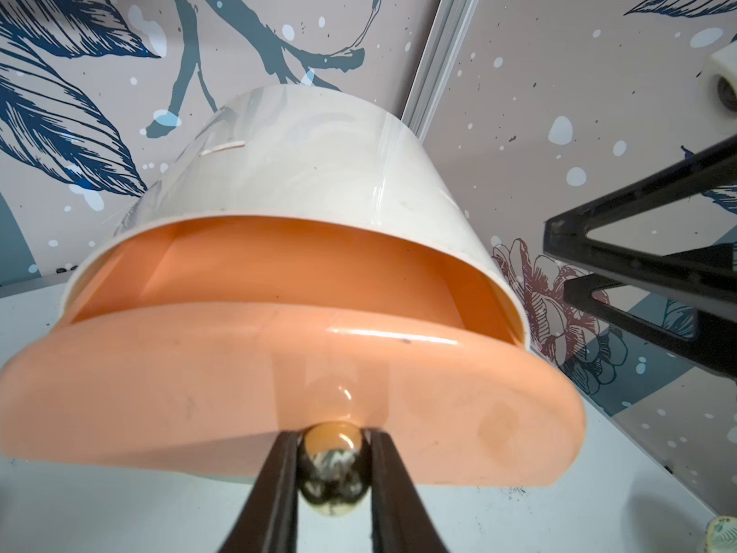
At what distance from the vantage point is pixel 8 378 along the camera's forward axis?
0.068 meters

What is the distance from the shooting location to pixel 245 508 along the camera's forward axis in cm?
6.6

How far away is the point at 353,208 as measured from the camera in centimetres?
10.3

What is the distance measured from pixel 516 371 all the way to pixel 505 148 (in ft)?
1.639

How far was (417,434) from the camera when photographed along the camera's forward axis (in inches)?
3.76

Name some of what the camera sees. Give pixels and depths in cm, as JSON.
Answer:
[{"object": "metal knob", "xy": [333, 459], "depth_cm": 8.1}]

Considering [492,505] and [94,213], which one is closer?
[492,505]

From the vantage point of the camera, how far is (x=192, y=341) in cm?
6.4

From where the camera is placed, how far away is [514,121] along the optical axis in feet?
1.587

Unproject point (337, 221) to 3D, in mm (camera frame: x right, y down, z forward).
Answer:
(-10, -16, 96)

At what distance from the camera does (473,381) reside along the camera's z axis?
81mm

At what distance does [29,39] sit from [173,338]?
0.375m

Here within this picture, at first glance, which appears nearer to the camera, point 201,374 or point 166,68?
point 201,374

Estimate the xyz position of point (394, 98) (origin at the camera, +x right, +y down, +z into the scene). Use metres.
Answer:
(0.047, -0.313, 0.584)

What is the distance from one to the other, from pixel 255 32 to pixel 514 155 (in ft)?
1.306

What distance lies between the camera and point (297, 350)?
0.068m

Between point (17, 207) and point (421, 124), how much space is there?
23.13 inches

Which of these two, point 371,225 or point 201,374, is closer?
point 201,374
